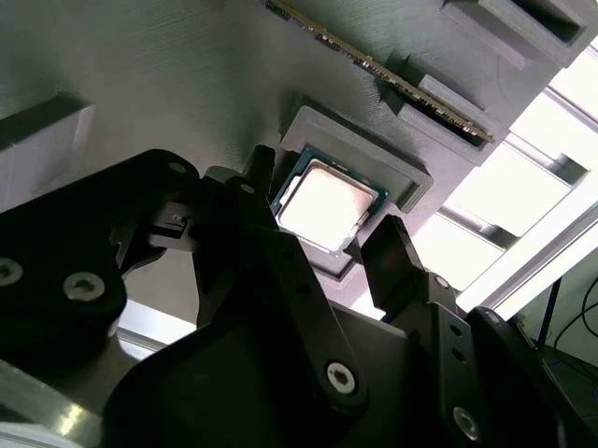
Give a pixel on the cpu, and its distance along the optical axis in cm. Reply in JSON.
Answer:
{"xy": [327, 206], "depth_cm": 14.5}

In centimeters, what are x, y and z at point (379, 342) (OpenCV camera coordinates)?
(1.9, 2.8, 8.6)

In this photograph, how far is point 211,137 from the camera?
144mm

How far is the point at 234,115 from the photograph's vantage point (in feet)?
0.46

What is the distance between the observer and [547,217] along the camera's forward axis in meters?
0.17

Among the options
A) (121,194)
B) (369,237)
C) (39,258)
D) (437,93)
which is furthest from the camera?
(369,237)

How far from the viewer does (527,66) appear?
12.8 cm

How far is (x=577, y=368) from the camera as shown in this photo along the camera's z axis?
1327 mm

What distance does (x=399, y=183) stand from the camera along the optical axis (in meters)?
0.14

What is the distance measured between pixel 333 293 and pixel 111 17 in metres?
0.15

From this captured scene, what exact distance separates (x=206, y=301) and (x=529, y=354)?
0.09 metres

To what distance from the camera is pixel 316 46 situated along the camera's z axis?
12.6 centimetres

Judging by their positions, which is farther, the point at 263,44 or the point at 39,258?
the point at 263,44

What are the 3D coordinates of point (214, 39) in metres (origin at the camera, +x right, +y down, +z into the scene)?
(-0.029, -0.062, 0.126)

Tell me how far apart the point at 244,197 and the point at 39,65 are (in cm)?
9.2

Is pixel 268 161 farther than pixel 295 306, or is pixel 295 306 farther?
pixel 268 161

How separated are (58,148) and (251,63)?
0.250 feet

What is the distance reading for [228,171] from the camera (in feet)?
0.43
